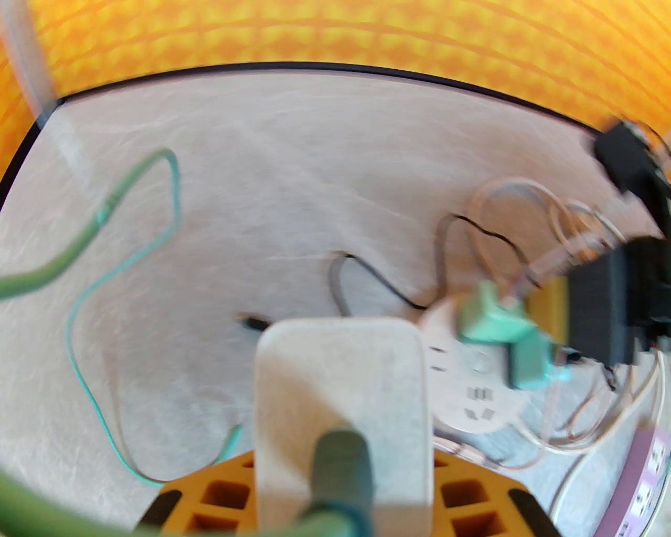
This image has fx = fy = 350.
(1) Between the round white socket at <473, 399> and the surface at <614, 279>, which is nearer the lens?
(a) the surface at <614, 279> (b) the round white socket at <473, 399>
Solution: a
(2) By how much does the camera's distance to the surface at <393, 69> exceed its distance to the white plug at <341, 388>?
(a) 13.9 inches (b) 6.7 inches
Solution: a
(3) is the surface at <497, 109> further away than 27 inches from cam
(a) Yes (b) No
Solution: b
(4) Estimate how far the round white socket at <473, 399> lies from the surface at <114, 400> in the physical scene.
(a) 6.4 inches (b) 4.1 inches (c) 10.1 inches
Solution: c
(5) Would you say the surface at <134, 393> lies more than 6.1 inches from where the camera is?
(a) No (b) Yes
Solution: b
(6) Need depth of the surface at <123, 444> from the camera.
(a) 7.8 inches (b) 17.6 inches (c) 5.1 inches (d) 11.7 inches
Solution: a
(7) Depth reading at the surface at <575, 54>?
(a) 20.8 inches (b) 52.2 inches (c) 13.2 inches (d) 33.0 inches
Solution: c
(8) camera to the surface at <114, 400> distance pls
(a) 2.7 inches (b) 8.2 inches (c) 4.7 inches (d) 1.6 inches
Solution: b
